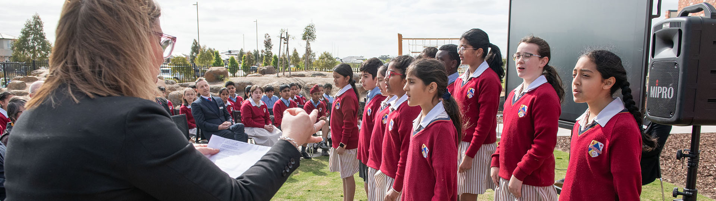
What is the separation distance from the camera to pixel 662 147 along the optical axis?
3.39 metres

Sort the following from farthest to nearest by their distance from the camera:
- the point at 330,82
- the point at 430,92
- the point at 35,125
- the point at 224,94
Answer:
the point at 330,82 → the point at 224,94 → the point at 430,92 → the point at 35,125

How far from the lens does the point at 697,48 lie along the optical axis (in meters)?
2.50

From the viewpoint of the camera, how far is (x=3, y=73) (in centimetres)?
1465

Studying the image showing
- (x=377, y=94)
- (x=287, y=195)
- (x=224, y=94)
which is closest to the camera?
(x=377, y=94)

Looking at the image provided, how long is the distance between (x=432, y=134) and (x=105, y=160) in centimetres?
169

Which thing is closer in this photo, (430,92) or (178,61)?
(430,92)

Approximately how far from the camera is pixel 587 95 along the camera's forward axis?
86.7 inches

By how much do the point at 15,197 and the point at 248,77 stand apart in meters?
18.9

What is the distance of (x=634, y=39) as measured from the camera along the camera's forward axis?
397 centimetres

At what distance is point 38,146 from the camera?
2.90ft

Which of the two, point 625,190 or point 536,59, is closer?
point 625,190

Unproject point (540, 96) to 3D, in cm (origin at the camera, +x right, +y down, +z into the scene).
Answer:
(116, -3, 247)

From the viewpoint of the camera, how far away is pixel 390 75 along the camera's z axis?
299cm

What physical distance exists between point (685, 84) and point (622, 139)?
3.41 feet

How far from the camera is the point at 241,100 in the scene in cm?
953

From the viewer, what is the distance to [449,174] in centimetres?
215

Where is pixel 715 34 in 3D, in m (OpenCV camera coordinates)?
(2.32, -0.43, 2.51)

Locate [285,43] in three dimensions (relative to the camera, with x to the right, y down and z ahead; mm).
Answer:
(-3810, -2972, 20203)

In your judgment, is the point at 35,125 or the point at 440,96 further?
the point at 440,96

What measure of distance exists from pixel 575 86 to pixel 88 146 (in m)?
2.32

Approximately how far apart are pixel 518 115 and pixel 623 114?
2.07 ft

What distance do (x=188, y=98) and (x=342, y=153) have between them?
181 inches
